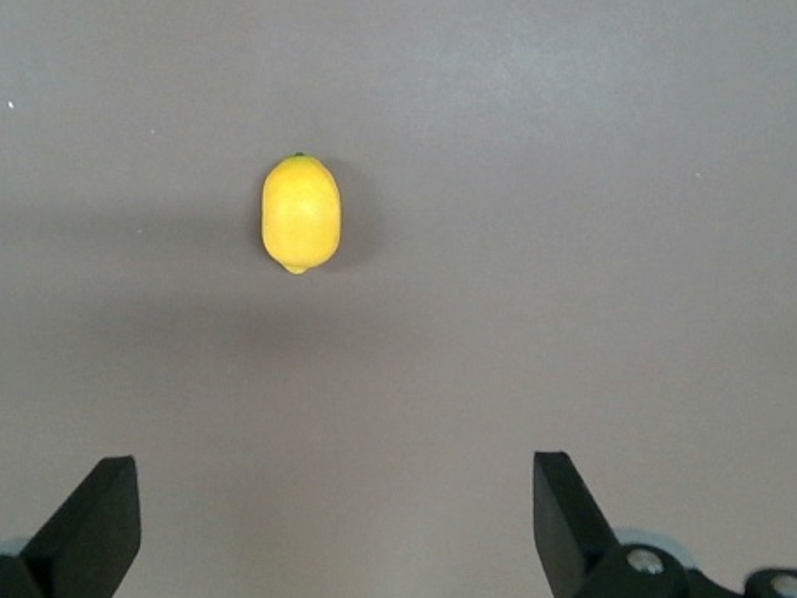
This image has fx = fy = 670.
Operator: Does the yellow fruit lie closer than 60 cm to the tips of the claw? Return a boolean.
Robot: true
